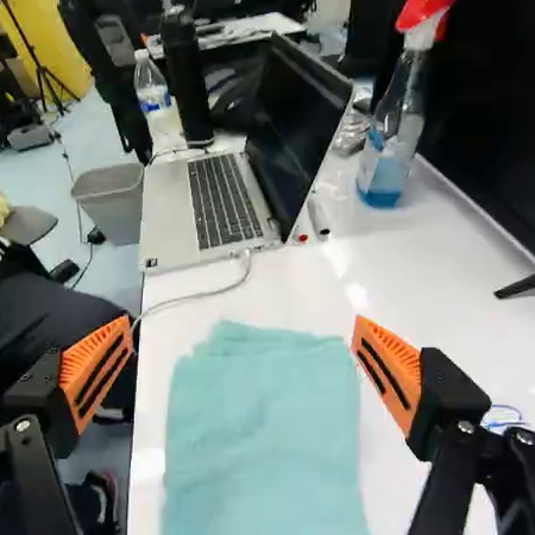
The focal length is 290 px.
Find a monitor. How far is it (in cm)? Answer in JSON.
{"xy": [301, 95], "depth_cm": 39.5}
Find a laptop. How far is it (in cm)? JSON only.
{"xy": [214, 207], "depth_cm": 51.1}
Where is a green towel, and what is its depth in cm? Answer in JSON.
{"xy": [262, 448], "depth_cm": 25.0}
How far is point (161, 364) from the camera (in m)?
0.340
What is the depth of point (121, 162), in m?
2.267
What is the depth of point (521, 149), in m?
0.316
